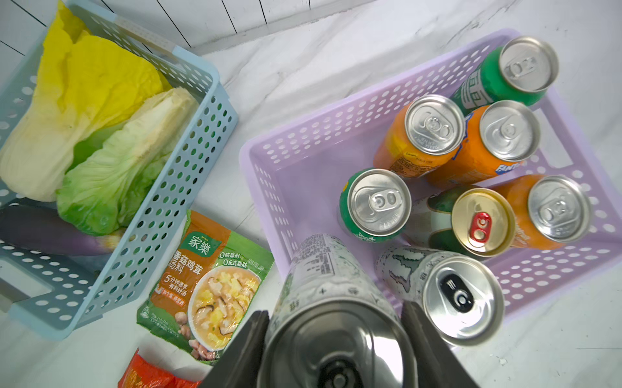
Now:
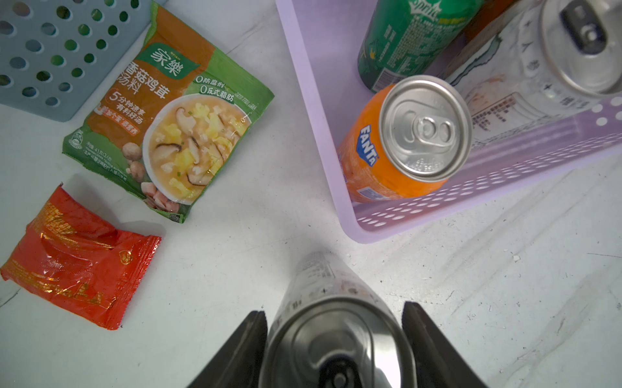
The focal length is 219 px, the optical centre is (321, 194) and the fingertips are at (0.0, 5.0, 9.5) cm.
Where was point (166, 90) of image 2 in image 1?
[200, 267]
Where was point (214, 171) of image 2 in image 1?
[238, 321]
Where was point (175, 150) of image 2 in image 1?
[210, 310]
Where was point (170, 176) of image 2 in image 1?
[207, 332]
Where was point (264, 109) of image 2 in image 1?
[269, 268]
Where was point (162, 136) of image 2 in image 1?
[200, 301]
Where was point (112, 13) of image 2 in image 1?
[164, 227]
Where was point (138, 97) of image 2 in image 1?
[182, 275]
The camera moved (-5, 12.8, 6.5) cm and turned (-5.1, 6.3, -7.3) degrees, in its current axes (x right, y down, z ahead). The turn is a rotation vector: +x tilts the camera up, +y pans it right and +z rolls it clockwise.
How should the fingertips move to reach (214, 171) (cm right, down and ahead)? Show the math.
Match in image 1: (238, 321)
Lens distortion: small, but non-square pixels can throw off triangulation
Estimated depth ≈ 20.3 cm
Right of the camera ≈ -10.0 cm
Down from the camera ≈ -2.0 cm
From the fingertips = (right, down, depth) - fingertips = (-10.0, -2.0, 20.3) - (0.0, 5.0, 9.5) = (-10.0, -7.0, 10.8) cm
Between the fingers? no
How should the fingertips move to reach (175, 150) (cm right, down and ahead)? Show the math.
Match in image 1: (210, 310)
Lens distortion: small, but non-square pixels can throw off triangulation
Estimated depth ≈ 19.7 cm
Right of the camera ≈ -13.2 cm
Down from the camera ≈ -3.8 cm
From the fingertips = (right, down, depth) - fingertips = (-13.2, -3.8, 19.7) - (0.0, 5.0, 9.5) = (-13.2, -8.8, 10.2) cm
Between the fingers? no
